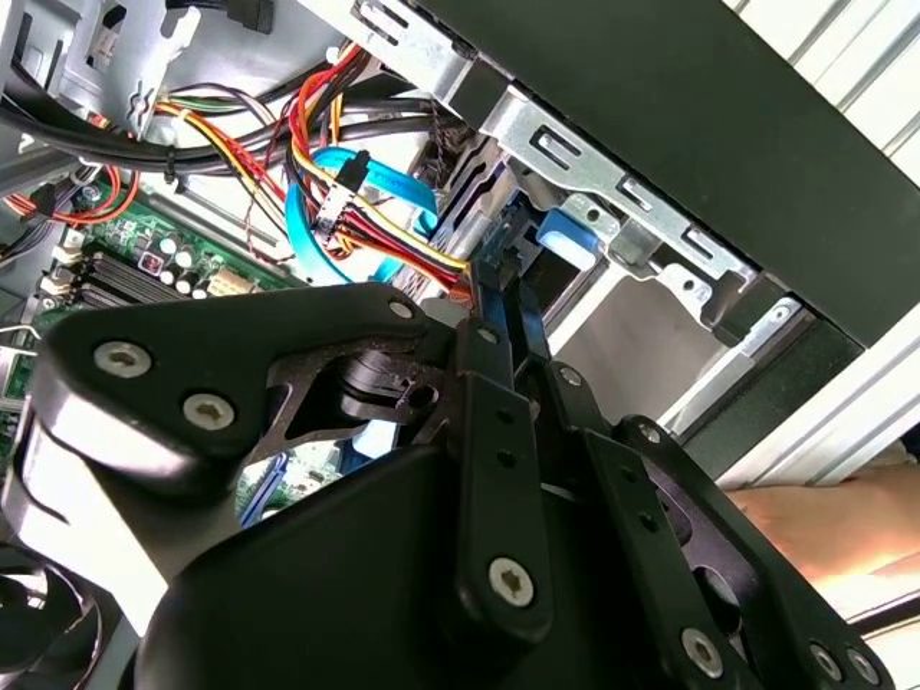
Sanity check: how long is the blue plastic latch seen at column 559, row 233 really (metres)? 0.017
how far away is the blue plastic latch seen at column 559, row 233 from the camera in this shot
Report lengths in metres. 0.147
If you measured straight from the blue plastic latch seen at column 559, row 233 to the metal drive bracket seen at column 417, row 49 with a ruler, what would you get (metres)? 0.056
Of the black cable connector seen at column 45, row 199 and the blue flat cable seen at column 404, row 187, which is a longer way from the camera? black cable connector
